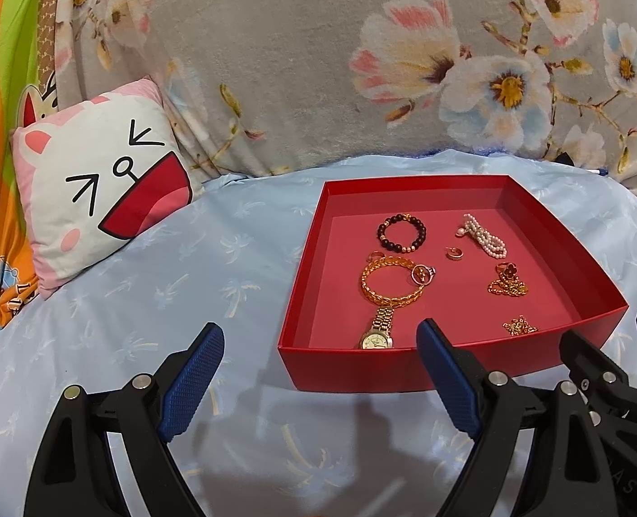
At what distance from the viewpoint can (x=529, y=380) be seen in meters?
0.133

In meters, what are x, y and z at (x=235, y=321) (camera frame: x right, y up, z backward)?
(-0.070, -0.055, -0.226)

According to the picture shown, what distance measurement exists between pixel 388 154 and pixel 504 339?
16.12 inches

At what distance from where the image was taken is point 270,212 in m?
0.371

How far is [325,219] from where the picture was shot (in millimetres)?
302

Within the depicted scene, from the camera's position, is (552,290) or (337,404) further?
(552,290)

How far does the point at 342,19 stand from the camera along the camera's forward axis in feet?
0.965

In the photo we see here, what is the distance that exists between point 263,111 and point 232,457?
1.571ft

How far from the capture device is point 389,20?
28.2 centimetres

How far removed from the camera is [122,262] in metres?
0.343

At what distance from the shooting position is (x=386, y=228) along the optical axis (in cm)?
30.9

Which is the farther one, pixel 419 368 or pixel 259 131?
pixel 259 131

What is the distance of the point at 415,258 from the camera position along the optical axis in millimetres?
261

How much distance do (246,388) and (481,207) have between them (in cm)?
33.5

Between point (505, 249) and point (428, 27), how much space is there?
331 mm

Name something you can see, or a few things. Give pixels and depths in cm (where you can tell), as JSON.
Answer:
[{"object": "grey floral blanket", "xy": [295, 66], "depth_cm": 36.2}, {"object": "dark red flower ring", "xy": [511, 269]}, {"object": "dark beaded bracelet", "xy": [402, 232]}, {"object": "gold chain bracelet", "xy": [389, 279]}, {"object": "small ring", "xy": [454, 252]}, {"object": "small loose gold chain", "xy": [520, 326]}]

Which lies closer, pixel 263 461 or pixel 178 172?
pixel 263 461

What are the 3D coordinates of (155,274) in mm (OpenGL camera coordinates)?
(-201, -21, -302)
